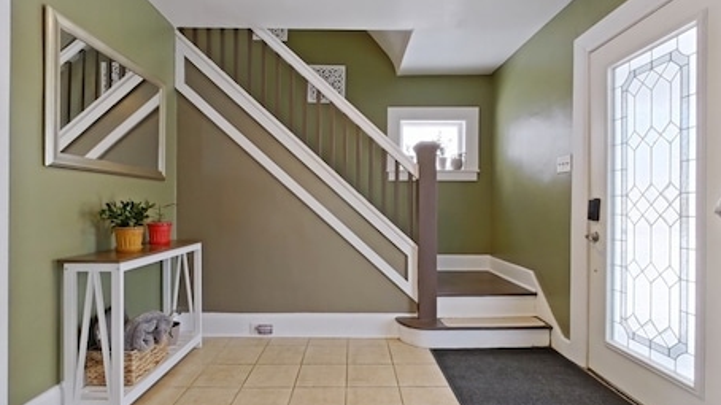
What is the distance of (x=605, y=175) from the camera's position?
2.47m

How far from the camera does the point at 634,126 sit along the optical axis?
2.27 metres

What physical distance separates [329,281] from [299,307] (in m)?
0.31

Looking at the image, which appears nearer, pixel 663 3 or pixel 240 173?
pixel 663 3

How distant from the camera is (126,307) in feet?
8.60

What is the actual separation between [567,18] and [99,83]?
2967 mm

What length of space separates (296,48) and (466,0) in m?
2.14

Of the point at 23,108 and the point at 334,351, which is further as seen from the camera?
the point at 334,351

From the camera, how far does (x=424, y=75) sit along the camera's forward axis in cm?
452

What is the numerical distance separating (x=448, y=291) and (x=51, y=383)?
262cm

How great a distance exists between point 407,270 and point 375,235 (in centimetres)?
37

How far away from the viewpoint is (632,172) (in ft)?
7.47

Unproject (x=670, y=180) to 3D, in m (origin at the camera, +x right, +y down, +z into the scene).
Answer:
(1.46, -0.10, 2.03)

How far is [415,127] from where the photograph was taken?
458 cm

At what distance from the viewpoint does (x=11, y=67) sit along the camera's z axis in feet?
5.64

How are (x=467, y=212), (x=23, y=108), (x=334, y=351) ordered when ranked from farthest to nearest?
(x=467, y=212) > (x=334, y=351) > (x=23, y=108)

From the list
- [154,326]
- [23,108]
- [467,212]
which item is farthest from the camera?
[467,212]

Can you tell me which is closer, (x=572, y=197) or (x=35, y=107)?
(x=35, y=107)

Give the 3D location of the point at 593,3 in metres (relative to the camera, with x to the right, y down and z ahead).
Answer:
(1.41, -1.20, 2.61)

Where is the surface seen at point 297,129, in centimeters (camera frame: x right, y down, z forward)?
(-57, -66, 383)

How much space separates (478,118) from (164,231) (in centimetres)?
328

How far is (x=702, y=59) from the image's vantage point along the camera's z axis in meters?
1.82

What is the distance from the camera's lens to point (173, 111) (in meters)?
3.31
